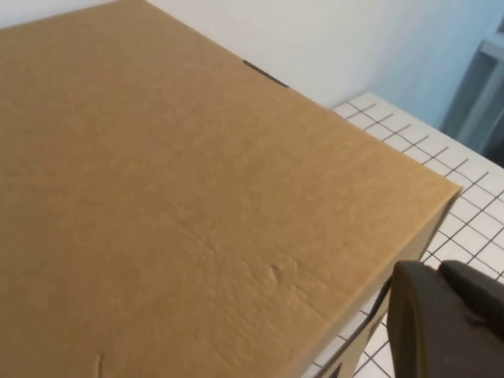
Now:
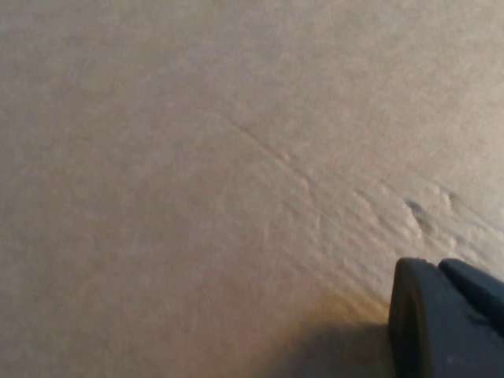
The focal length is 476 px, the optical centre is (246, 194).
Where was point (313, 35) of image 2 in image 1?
[232, 172]
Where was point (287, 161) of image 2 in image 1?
[204, 241]
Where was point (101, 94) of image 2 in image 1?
[104, 204]
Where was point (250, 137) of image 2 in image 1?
[185, 227]
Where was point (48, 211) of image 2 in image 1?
[69, 262]
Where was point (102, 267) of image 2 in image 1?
[94, 290]
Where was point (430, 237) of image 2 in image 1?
[281, 284]
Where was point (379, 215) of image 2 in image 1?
[253, 271]
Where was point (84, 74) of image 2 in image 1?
[96, 193]
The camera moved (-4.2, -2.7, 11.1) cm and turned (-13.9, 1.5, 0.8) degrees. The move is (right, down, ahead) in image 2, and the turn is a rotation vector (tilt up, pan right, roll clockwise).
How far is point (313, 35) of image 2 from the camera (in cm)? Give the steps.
Same point in image 1: (232, 172)
Lens distortion: small
Without the rotation = (232, 172) rotated by (13.9, -1.5, -0.8) degrees = (217, 53)
Parallax in x = 217 − 313 = -96 px
Pixels from centre = 217 − 246 = -29 px
Depth = (focal length × move right − pixels from centre × move ahead) ÷ parallax = (476 × (-4.2) − (-29) × 11.1) ÷ (-96) = (-1999.2 − (-321.9)) ÷ (-96) = -1677.3 ÷ (-96) = 17.5 cm
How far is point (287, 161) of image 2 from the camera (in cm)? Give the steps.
Same point in image 1: (204, 241)
Lens distortion: small
Without the rotation = (204, 241) rotated by (13.9, -1.5, -0.8) degrees = (191, 126)
Parallax in x = 191 − 287 = -96 px
Pixels from centre = 191 − 246 = -55 px
Depth = (focal length × move right − pixels from centre × move ahead) ÷ parallax = (476 × (-4.2) − (-55) × 11.1) ÷ (-96) = (-1999.2 − (-610.5)) ÷ (-96) = -1388.7 ÷ (-96) = 14.5 cm
